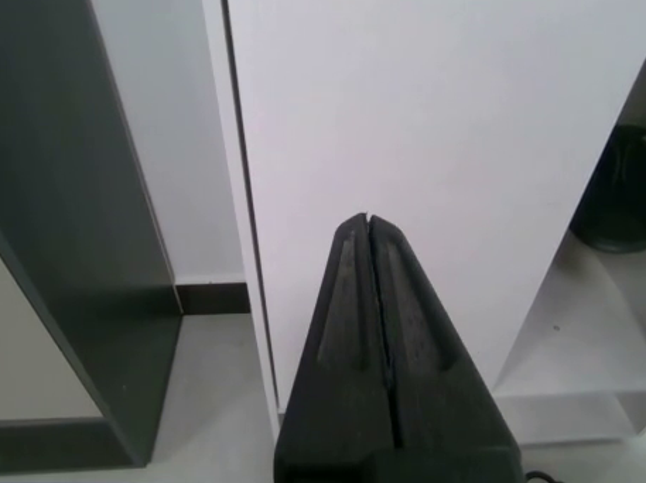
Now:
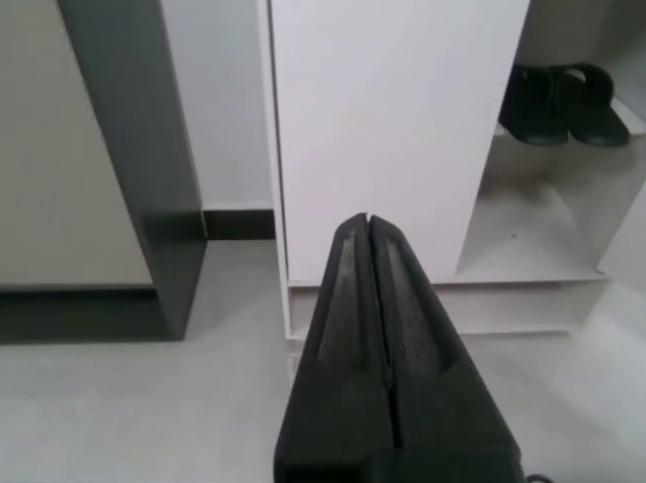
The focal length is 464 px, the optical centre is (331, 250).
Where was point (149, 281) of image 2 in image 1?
[100, 412]
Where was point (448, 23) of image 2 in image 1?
[511, 113]
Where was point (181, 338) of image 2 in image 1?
[147, 461]
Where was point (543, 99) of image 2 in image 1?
[609, 177]
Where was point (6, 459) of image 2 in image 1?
out of view
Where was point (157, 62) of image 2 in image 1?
[104, 128]
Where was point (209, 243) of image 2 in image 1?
[185, 320]
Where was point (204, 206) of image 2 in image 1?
[176, 280]
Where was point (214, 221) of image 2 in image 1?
[190, 294]
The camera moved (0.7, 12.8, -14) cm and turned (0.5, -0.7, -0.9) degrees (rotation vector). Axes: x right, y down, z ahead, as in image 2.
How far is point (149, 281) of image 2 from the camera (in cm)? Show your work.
Match in image 1: (100, 412)
Lens distortion: small
Corrected for the turn = (100, 412) rotated by (-0.5, 0.7, 0.9) degrees = (104, 412)
Shift in y = 412 − 281 = 131 px
Pixels from centre = 412 − 250 = 162 px
Depth = (focal length × move down − pixels from centre × move ahead) ÷ shift = (464 × 12.8 − 162 × (-14)) ÷ 131 = (5939.2 − (-2268)) ÷ 131 = 8207.2 ÷ 131 = 62.7 cm
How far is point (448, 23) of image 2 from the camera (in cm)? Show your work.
Match in image 1: (511, 113)
Lens distortion: small
Corrected for the turn = (511, 113) rotated by (-0.5, 0.7, 0.9) degrees = (519, 120)
Shift in y = 120 − 23 = 97 px
Pixels from centre = 120 − 250 = -130 px
Depth = (focal length × move down − pixels from centre × move ahead) ÷ shift = (464 × 12.8 − (-130) × (-14)) ÷ 97 = (5939.2 − 1820) ÷ 97 = 4119.2 ÷ 97 = 42.5 cm
